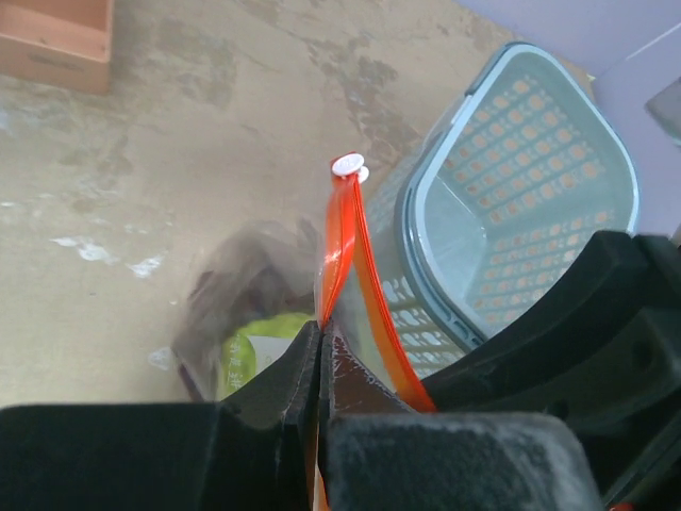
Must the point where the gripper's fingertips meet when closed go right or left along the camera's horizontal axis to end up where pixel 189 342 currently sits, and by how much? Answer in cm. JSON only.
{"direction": "left", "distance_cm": 11.1}

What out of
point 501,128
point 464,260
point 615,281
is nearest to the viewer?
point 615,281

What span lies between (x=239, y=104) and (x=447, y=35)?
0.374m

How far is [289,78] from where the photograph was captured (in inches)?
17.05

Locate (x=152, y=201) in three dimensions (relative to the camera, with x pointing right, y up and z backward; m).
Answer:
(-0.154, 0.046, -0.329)

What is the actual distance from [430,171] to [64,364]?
269mm

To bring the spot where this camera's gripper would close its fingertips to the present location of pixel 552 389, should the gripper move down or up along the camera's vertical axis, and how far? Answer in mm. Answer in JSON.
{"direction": "down", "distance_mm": 19}

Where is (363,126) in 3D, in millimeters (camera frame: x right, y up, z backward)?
(20, 150, -468)

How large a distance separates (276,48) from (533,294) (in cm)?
36.2

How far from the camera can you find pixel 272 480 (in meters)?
0.052

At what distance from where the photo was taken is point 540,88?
399 millimetres

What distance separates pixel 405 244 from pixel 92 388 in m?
0.231

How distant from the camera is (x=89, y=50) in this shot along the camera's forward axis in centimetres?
33.0

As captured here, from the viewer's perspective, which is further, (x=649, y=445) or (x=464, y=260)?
(x=464, y=260)

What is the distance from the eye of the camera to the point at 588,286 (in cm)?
13.8

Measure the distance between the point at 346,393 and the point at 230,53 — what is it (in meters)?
0.410

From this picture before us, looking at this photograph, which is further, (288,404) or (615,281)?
(615,281)

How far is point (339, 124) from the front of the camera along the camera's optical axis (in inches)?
17.78

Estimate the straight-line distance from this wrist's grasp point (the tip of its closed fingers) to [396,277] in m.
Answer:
0.108

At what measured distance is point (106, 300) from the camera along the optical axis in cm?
29.4

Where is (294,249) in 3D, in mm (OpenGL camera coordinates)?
(-47, 9, -380)

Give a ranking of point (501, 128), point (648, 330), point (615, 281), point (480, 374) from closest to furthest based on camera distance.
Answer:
point (648, 330)
point (615, 281)
point (480, 374)
point (501, 128)

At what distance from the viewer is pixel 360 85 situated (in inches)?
19.04

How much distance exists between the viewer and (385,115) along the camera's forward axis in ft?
1.612

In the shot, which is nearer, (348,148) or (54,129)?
(54,129)

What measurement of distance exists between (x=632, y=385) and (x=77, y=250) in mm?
328

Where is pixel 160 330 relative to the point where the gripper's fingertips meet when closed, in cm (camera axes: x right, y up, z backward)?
(-13.0, -2.8, -15.9)
